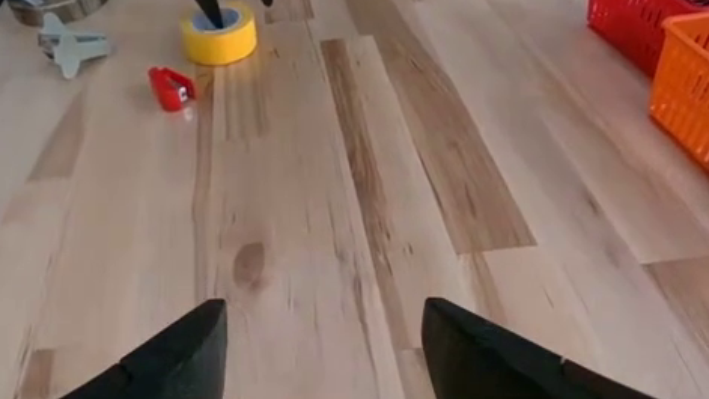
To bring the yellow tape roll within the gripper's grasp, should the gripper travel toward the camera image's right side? no
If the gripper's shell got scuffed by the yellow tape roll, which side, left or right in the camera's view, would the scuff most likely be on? left
